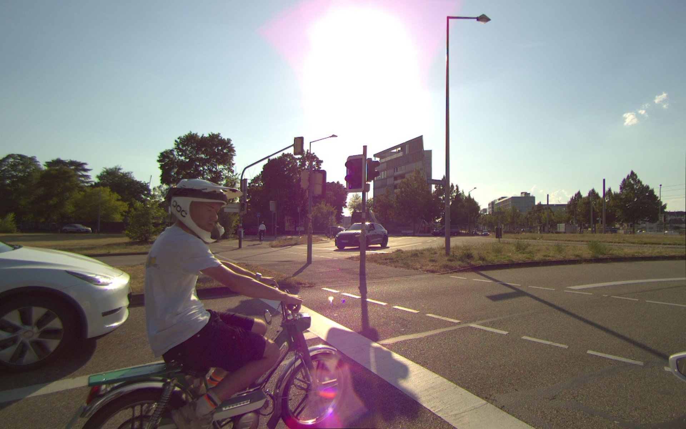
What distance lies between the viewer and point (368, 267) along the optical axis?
421 inches

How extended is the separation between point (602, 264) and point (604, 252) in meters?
2.72

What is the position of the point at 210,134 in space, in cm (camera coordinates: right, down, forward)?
(-2717, -1598, 7102)

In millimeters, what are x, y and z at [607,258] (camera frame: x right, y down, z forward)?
(10275, 1567, 13817)

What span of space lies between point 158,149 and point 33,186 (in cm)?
2590

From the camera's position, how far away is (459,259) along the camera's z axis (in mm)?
11859

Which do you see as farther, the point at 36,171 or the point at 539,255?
the point at 36,171

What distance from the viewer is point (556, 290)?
7484mm

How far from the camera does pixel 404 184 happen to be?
237ft

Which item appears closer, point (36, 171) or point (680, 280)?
point (680, 280)

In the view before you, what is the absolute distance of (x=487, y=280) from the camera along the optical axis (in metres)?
8.62

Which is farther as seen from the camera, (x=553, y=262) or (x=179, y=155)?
(x=179, y=155)

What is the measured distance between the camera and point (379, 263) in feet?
38.5

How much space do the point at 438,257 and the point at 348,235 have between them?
9.93m

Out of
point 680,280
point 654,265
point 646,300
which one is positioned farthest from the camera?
point 654,265

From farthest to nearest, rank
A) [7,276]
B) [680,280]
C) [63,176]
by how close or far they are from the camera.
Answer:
[63,176] > [680,280] > [7,276]

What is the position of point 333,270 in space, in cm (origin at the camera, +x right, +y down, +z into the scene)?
(-36, 145, 1002)

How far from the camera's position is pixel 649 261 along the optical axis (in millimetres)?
12895

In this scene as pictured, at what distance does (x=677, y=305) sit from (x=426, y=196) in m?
65.7

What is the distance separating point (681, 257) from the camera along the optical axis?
1410 centimetres

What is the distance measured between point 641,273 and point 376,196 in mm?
56161

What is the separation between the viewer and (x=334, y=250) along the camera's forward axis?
17.9 meters

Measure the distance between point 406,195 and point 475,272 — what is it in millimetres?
61074
